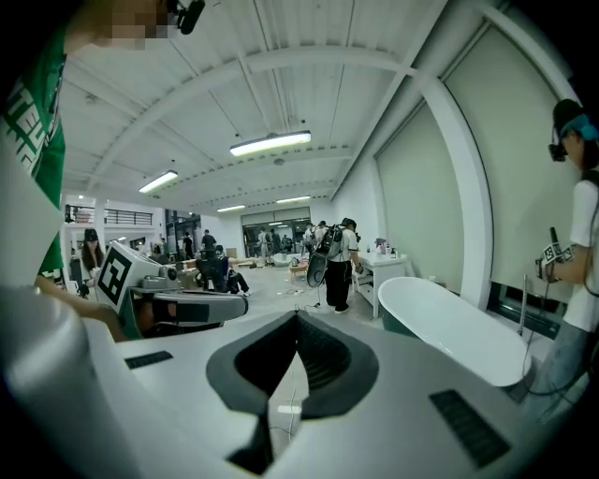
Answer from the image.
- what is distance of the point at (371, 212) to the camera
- 2.52 metres
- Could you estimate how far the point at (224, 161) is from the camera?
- 2.47 metres
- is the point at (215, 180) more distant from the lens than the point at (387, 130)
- yes
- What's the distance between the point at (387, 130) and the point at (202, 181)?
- 3.76 metres
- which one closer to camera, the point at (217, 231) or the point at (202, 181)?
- the point at (202, 181)
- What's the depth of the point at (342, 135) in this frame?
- 2.09 metres
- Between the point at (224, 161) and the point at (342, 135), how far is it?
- 2.33 metres
